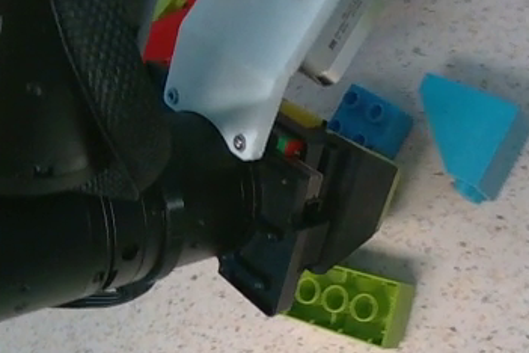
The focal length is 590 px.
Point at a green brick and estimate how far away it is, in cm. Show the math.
Position in the image: (351, 303)
Edge pixels: (339, 334), (360, 270)
Size in the image = √((360 − 339)² + (334 − 270)²) = 67 px
Actual size ≈ 3.2 cm
Distance = focal length × actual size ÷ size in the image = 590 × 3.2 ÷ 67 = 28.2 cm
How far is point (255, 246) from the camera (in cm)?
22.1
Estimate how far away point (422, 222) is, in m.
0.29
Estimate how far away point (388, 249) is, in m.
0.30
